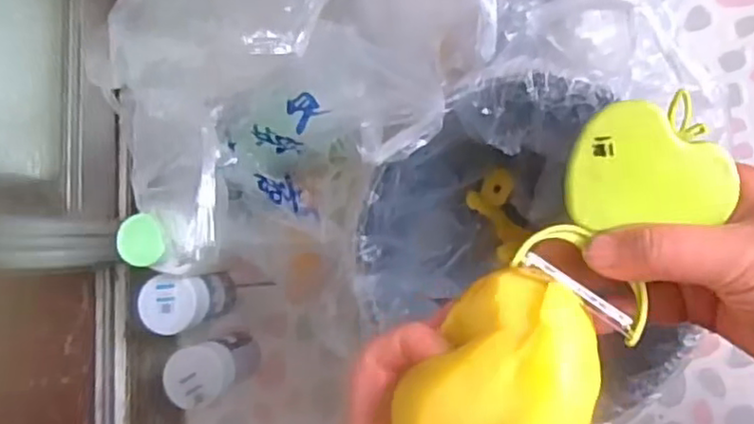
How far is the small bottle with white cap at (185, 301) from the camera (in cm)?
55.5
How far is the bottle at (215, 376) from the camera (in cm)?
55.1
